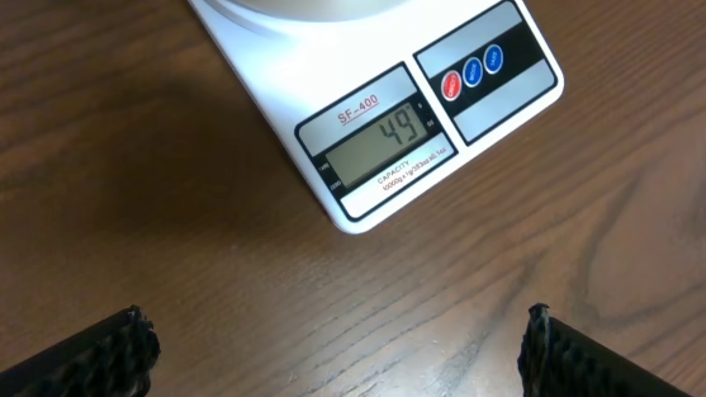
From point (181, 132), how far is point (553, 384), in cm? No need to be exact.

19 centimeters.

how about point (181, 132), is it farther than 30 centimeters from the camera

Nope.

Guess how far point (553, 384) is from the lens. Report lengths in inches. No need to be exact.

4 inches.

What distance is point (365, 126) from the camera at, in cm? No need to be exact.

20 centimeters.

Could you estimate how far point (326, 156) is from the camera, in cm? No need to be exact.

20 centimeters.

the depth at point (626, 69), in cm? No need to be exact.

26 centimeters.

